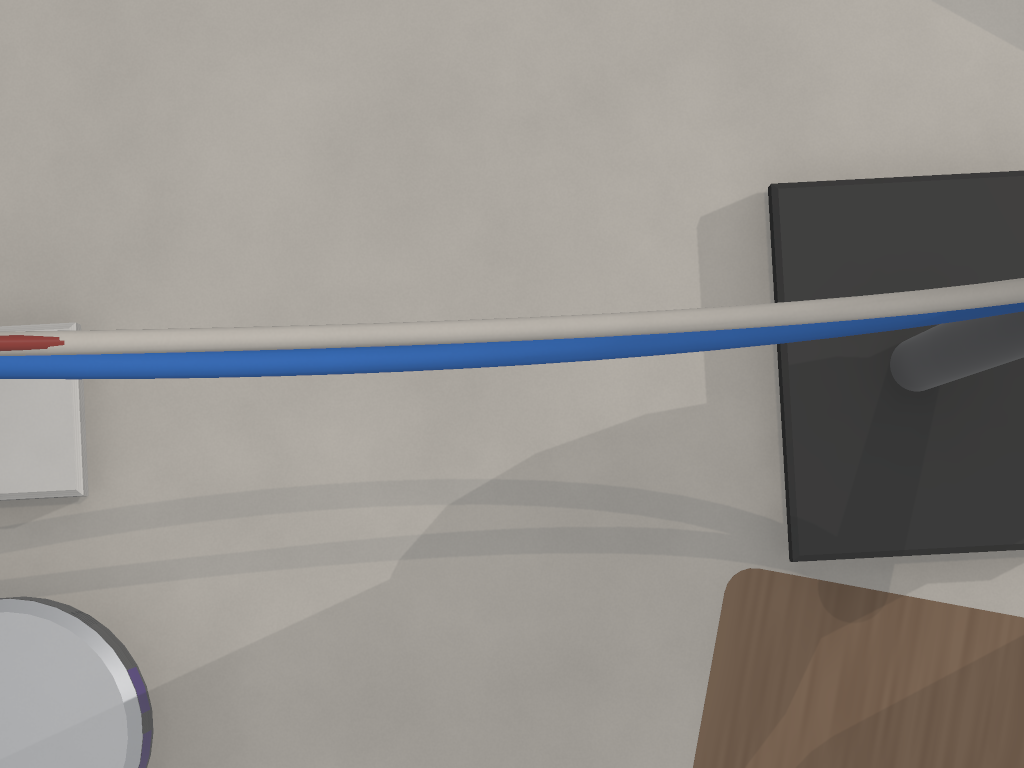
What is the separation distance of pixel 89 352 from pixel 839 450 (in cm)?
34.0

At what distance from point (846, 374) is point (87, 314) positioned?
0.25 m

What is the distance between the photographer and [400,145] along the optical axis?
89.9 centimetres

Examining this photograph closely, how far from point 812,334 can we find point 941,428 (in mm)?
220

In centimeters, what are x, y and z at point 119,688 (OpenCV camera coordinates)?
(-12.2, 9.5, 85.4)

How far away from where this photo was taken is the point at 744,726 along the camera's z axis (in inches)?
34.98

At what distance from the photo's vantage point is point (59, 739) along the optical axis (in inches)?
33.59

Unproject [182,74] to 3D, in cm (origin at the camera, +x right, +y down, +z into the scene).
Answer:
(-10.8, -10.1, 90.0)

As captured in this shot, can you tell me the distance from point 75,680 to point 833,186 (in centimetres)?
28.6

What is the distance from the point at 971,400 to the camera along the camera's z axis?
880 mm

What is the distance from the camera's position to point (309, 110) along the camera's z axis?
0.90 meters

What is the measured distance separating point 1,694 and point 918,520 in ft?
0.96

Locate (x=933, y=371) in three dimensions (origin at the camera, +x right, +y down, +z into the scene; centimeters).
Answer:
(12.4, -0.4, 80.9)

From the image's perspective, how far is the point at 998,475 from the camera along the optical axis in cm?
87.8

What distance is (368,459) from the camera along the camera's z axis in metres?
0.89

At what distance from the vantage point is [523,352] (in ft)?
2.33

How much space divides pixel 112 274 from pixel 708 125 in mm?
201

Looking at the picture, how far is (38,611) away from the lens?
2.811ft
